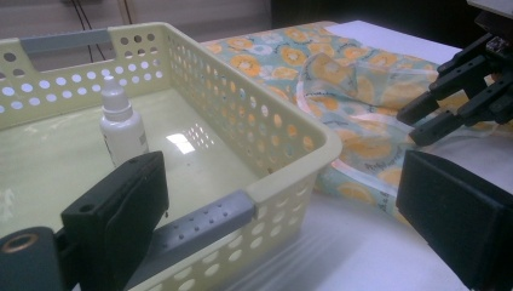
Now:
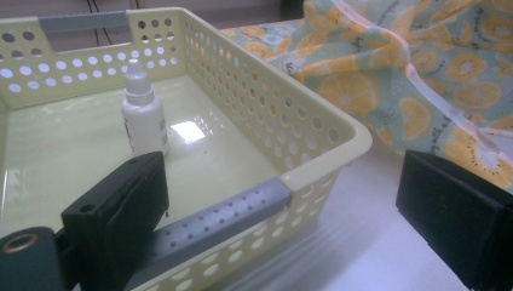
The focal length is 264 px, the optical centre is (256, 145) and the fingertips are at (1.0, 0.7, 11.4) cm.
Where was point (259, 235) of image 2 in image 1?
[235, 247]
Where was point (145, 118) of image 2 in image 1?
[124, 133]
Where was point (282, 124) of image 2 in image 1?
[261, 133]
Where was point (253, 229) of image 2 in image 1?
[226, 242]
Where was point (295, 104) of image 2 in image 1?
[271, 114]
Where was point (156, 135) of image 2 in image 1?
[137, 149]
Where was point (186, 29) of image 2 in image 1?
[169, 43]
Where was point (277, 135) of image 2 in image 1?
[258, 144]
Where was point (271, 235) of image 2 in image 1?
[250, 247]
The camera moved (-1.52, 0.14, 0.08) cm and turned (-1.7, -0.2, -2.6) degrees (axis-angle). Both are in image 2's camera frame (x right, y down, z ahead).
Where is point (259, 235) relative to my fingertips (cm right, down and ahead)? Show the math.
In image 1: (235, 247)
Lens distortion: small
Without the rotation = (235, 247) rotated by (1.7, 0.2, 2.6) degrees = (232, 237)
Parallax in x = 232 - 259 = -27 px
Pixels from centre = 232 - 256 = -24 px
Depth = (focal length * move right - pixels from centre * move ahead) / parallax = (264 * (-1.52) - (-24) * 0.08) / (-27) = (-401.28 - (-1.92)) / (-27) = -399.36 / (-27) = 14.8 cm
Right of the camera = (x - centre x) * depth / focal length = (259 - 256) * 14.8 / 264 = 0.2 cm
Down from the camera = (y - centre y) * depth / focal length = (235 - 145) * 14.8 / 264 = 5.0 cm
From the fingertips = (right, down, depth) - fingertips = (0.2, 5.0, 14.8) - (1.0, 0.7, 11.4) = (-0.8, 4.3, 3.4) cm
If I closed now, would that point be between the fingertips? no
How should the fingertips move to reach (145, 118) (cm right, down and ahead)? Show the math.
In image 1: (124, 133)
Lens distortion: small
Without the rotation = (124, 133) rotated by (1.7, 0.2, 2.6) degrees = (126, 119)
Parallax in x = 126 - 145 = -19 px
Pixels from centre = 126 - 256 = -130 px
Depth = (focal length * move right - pixels from centre * move ahead) / parallax = (264 * (-1.52) - (-130) * 0.08) / (-19) = (-401.28 - (-10.4)) / (-19) = -390.88 / (-19) = 20.6 cm
Right of the camera = (x - centre x) * depth / focal length = (145 - 256) * 20.6 / 264 = -8.7 cm
Down from the camera = (y - centre y) * depth / focal length = (118 - 145) * 20.6 / 264 = -2.1 cm
From the fingertips = (right, down, depth) - fingertips = (-8.7, -2.1, 20.6) - (1.0, 0.7, 11.4) = (-9.7, -2.8, 9.2) cm
If I closed now, would that point be between the fingertips? no
